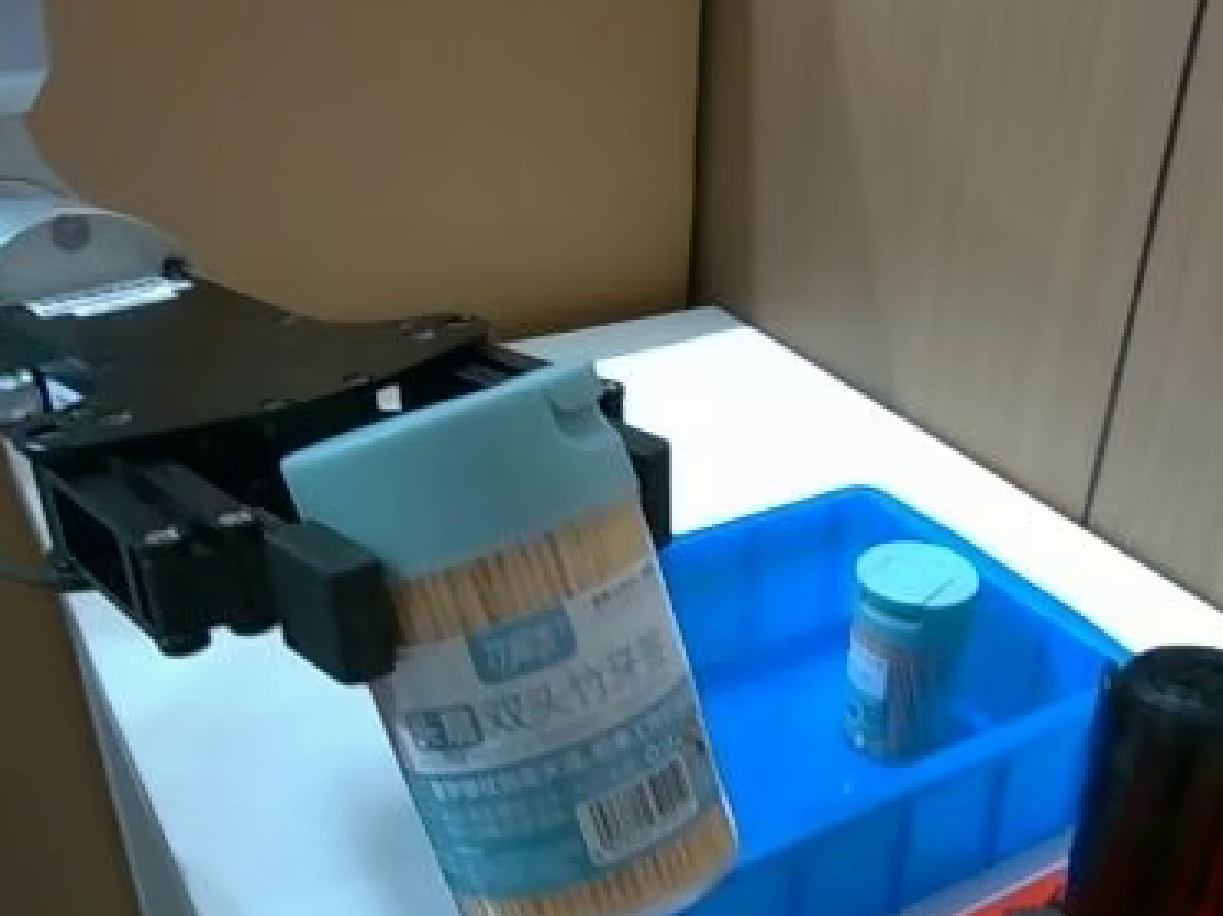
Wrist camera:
**Question:** Which is nearer to the camera, would you say: the blue-grey lid at (443, 482) or the blue box?
**Answer:** The blue-grey lid is nearer.

**Question:** How wide is the blue-grey lid at (443, 482) from the gripper's point of view? A rough figure will do.
**Answer:** Maybe 0.02 m.

**Question:** Estimate the actual length of the blue-grey lid at (443, 482). A rough figure will do.
**Answer:** That's around 0.04 m.

